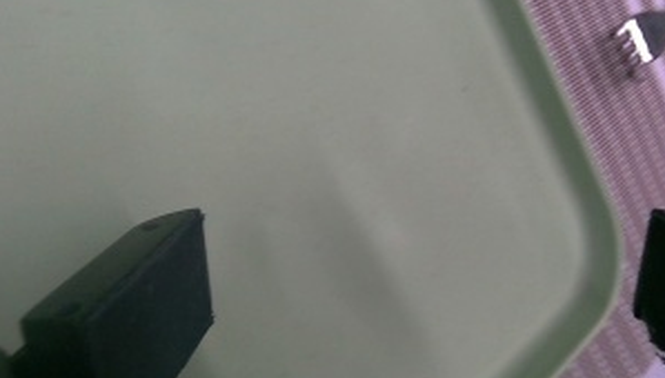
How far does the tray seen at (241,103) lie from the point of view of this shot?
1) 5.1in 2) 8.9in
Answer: 1
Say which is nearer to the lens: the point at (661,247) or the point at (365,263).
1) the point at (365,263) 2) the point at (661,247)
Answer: 2
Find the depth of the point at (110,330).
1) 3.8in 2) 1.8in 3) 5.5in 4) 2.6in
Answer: 4
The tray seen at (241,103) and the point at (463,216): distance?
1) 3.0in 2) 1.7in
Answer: 1
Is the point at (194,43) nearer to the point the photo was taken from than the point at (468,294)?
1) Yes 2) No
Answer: 1
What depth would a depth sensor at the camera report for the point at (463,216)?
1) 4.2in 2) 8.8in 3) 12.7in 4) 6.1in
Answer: 4
